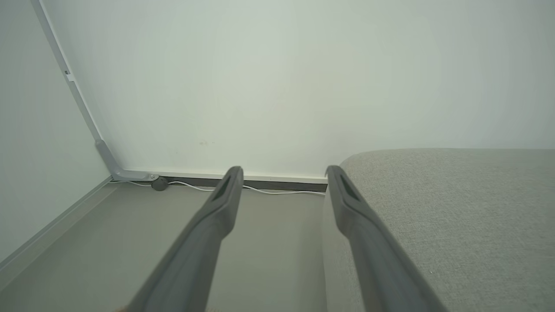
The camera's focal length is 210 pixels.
**What's nearer the camera in this picture, the spot at (x=442, y=244) or the spot at (x=288, y=242)? Return JSON.**
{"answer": "spot at (x=442, y=244)"}

**What's nearer the camera in this picture, the spot at (x=226, y=71) or the spot at (x=456, y=177)? Return JSON.**
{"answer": "spot at (x=456, y=177)"}

**Find the distance between the spot at (x=159, y=203) and the camera. [mm] Return JSON.**
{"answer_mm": 825}

**Need depth of the spot at (x=186, y=171) from the camera. [mm] Return JSON.**
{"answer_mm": 881}

